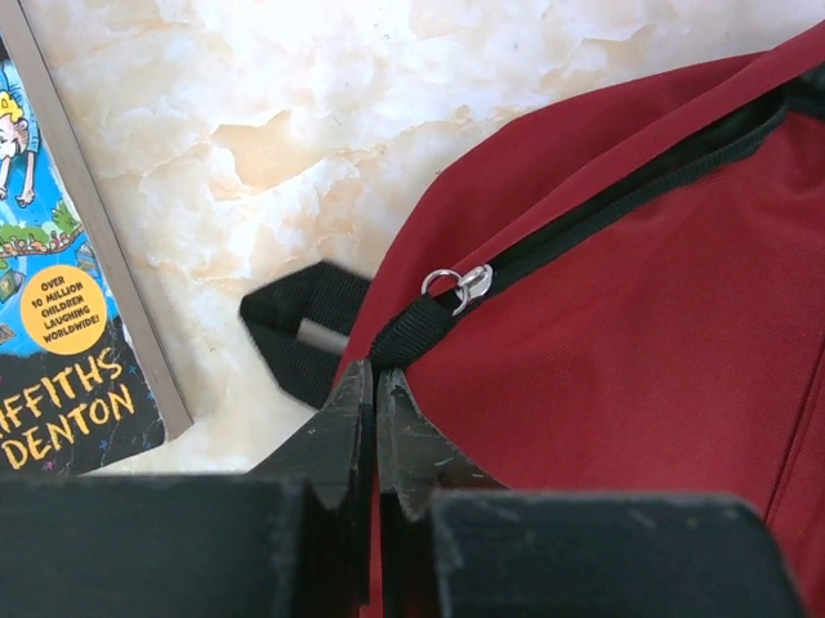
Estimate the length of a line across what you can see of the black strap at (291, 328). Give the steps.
True size ~ 4.8 cm
Endpoints: (274, 378), (315, 264)
Apparent size = sqrt((315 - 274)**2 + (378 - 264)**2) = 121 px
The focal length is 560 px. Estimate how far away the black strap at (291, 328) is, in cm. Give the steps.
Distance = focal length * true size / apparent size = 560 * 4.8 / 121 = 22.2 cm
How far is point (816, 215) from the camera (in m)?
0.195
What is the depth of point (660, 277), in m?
0.198
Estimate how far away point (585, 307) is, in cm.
19.9
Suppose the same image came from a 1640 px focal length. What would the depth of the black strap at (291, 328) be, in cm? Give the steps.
Distance = focal length * true size / apparent size = 1640 * 4.8 / 121 = 65.1 cm
